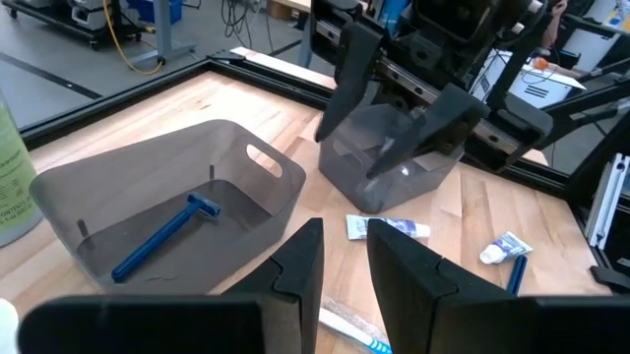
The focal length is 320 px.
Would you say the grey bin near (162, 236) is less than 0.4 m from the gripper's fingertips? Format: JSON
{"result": true}
